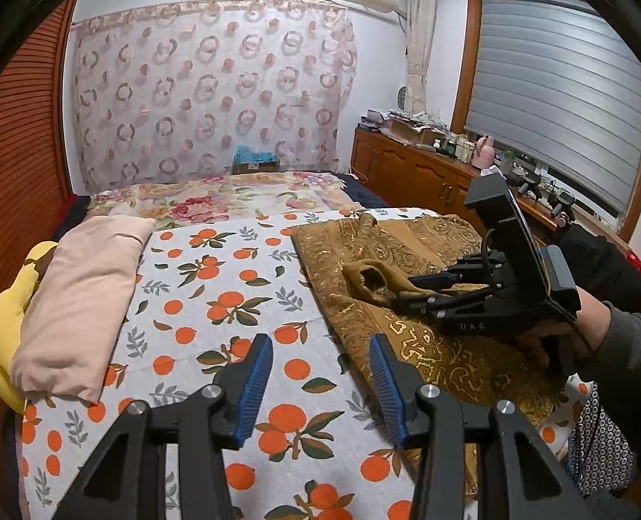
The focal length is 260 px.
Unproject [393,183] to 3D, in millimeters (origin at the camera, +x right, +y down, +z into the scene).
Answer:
(547, -576, 1874)

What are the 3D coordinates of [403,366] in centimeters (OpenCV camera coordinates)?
(3.1, 4.0, 9.0)

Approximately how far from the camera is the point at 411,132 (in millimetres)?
1613

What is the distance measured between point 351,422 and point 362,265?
0.15 metres

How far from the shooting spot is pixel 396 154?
177.4 centimetres

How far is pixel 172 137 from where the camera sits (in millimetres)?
1590

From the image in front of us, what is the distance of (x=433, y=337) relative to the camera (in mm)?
215

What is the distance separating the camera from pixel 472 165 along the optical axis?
1.47 m

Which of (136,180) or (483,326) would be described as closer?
(483,326)

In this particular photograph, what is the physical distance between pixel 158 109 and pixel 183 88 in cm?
24.3

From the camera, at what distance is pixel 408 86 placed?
1757 millimetres

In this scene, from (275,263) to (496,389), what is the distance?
0.28 m

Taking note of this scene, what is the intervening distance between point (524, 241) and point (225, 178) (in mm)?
1385

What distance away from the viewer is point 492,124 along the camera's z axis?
141.7 cm

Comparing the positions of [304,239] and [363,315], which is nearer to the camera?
[363,315]

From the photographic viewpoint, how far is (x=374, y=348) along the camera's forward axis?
0.11m

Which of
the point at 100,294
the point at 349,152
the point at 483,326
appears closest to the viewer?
the point at 483,326

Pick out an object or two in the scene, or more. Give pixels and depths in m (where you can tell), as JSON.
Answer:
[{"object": "folded pink garment", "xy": [80, 297]}, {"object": "orange-print sheet", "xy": [222, 288], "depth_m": 0.263}, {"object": "wooden cabinet", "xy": [415, 168], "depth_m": 1.629}, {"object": "floral blanket", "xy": [222, 198], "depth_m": 1.126}]
